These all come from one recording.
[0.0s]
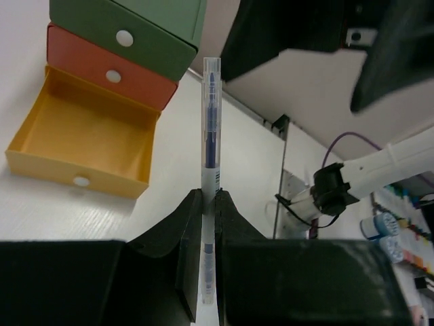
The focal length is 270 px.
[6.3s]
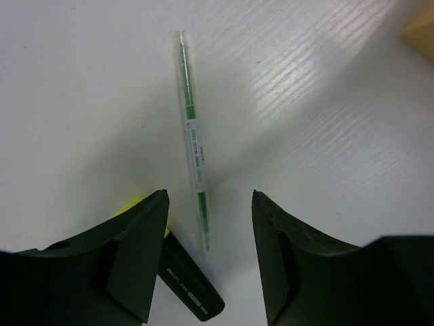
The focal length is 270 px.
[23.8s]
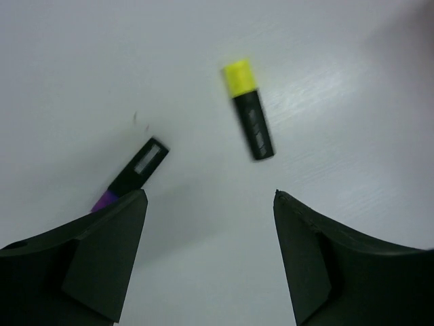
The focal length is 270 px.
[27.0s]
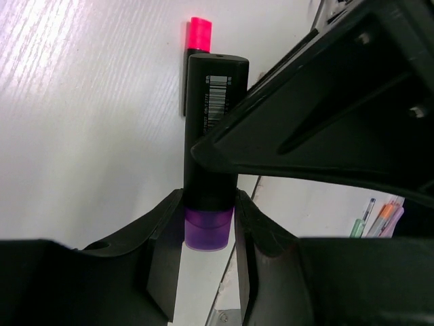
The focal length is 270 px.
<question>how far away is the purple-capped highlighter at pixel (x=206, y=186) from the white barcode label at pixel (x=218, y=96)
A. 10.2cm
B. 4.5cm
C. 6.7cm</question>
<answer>B</answer>
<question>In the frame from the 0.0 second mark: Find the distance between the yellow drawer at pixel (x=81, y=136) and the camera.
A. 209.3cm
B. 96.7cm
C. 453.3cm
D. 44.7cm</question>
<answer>D</answer>
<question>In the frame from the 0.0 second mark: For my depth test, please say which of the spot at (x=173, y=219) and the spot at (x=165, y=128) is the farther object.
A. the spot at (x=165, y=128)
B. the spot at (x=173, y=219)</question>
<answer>A</answer>
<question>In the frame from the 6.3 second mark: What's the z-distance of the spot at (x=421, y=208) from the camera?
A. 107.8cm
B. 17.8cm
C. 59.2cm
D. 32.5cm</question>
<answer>B</answer>
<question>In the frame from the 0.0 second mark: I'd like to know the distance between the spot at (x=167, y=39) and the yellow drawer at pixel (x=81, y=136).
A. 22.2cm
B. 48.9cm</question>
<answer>A</answer>
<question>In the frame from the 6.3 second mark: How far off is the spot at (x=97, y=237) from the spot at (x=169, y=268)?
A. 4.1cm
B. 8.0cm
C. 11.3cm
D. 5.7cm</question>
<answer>C</answer>
